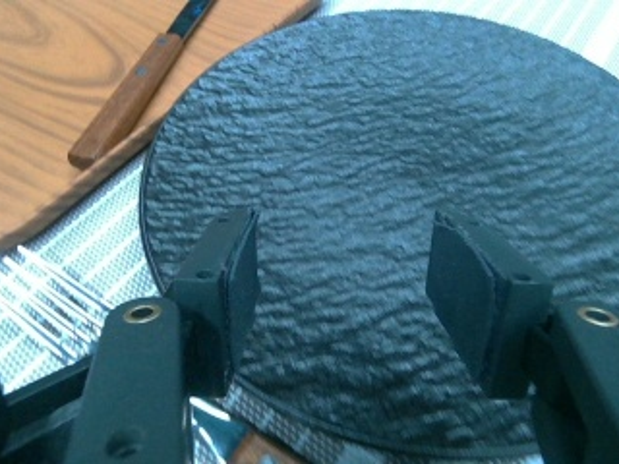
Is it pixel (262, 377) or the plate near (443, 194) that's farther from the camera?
My answer is the plate near (443, 194).

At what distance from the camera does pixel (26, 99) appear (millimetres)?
Estimated at 218 mm.

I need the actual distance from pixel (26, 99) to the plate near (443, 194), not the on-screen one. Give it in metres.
The distance is about 0.215 m.

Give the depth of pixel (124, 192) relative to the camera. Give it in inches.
It's roughly 7.3 in from the lens.

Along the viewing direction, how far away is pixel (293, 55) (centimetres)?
It's 20.7 cm away.

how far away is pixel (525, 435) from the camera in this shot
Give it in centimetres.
Estimated at 10.7 cm.

